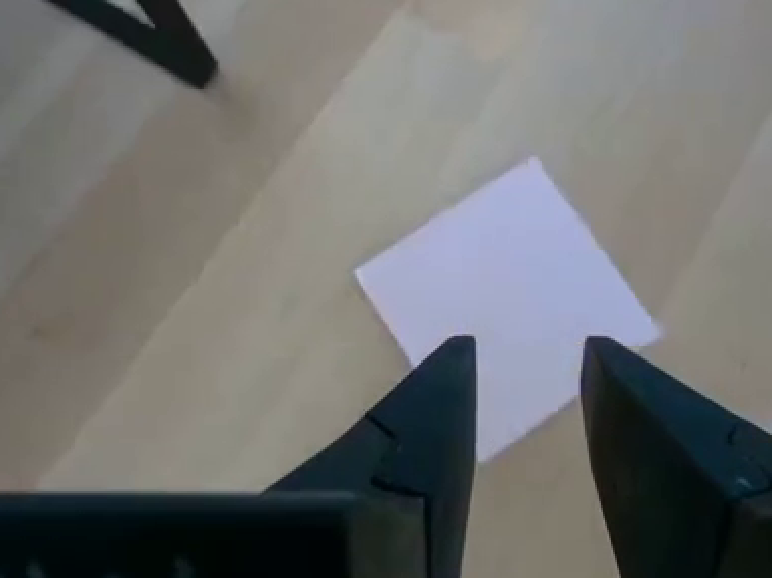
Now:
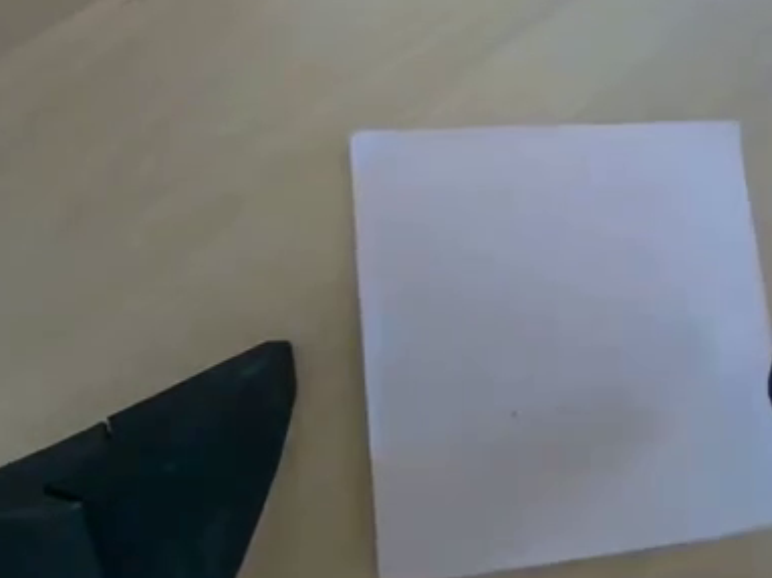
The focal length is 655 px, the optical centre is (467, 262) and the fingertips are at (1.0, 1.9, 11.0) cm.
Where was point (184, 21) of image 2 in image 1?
[297, 195]
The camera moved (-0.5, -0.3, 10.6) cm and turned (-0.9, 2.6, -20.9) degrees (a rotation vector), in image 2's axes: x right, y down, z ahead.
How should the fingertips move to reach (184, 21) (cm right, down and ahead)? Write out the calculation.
Match in image 1: (297, 195)
Lens distortion: small
Corrected for the turn = (297, 195) rotated by (0.9, -2.6, 20.9) degrees = (303, 121)
Disparity in x = 303 - 184 = 119 px
Pixels from centre = 303 - 467 = -164 px
Depth = (focal length × move right - pixels from centre × move ahead) / disparity = (655 × (-0.5) - (-164) × 10.6) / 119 = (-327.5 - (-1738.4)) / 119 = 1410.9 / 119 = 11.9 cm
Right of the camera = (x - centre x) × depth / focal length = (184 - 467) × 11.9 / 655 = -5.1 cm
Down from the camera = (y - centre y) × depth / focal length = (21 - 262) × 11.9 / 655 = -4.4 cm
From the fingertips = (right, down, depth) - fingertips = (-5.1, -4.4, 11.9) - (1.0, 1.9, 11.0) = (-6.1, -6.3, 0.9) cm
If I closed now, would that point be between the fingertips? no
